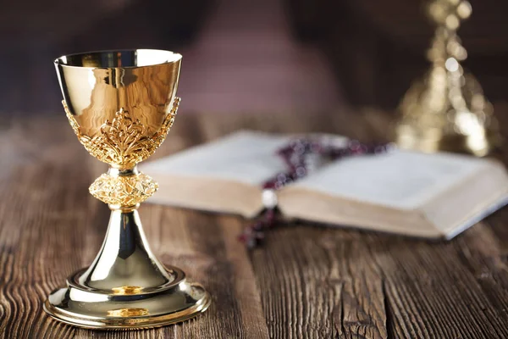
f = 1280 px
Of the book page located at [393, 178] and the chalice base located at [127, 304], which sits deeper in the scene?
the book page
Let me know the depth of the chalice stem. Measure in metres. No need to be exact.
roughly 1.01 m
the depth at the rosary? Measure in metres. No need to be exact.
roughly 1.34 m
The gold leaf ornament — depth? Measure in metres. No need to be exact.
roughly 0.97 m
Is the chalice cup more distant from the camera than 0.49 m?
yes
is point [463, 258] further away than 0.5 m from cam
yes
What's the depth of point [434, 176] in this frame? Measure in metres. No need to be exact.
roughly 1.31 m
